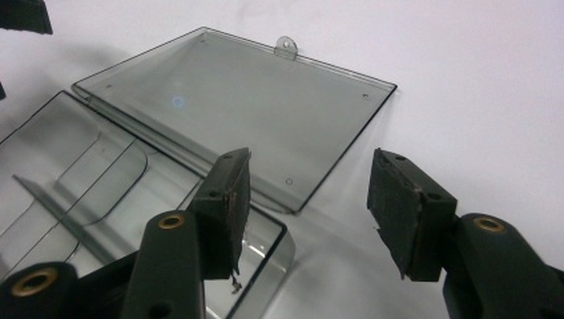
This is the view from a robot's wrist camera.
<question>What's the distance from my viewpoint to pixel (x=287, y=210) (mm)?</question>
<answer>167 millimetres</answer>
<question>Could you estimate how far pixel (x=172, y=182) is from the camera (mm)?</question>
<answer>189 millimetres</answer>
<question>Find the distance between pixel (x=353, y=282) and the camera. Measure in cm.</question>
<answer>14.3 centimetres</answer>
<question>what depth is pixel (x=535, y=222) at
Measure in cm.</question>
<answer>14.1 centimetres</answer>
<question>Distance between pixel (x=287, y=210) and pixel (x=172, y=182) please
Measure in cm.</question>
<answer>8.0 centimetres</answer>
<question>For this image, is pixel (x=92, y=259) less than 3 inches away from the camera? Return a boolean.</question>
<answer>False</answer>
